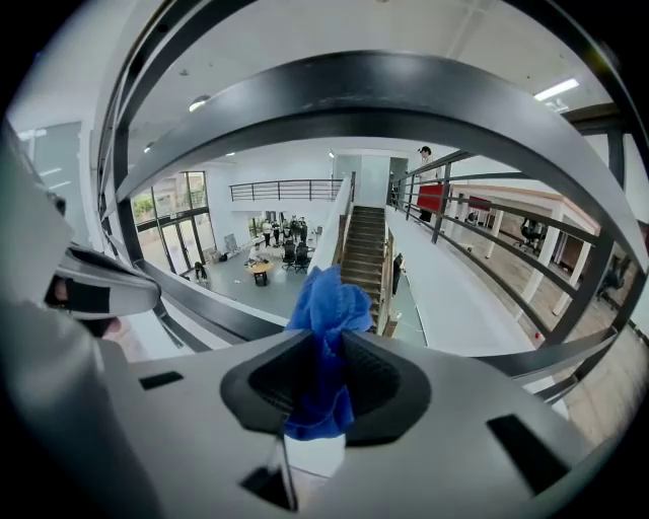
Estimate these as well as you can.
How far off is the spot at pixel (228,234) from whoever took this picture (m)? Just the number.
7.42

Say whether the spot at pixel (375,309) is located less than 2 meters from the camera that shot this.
Nope

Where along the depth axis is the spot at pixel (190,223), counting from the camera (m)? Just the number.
5.51

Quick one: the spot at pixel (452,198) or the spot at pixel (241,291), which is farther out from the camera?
spot at pixel (241,291)

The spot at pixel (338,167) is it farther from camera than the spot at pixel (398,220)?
Yep

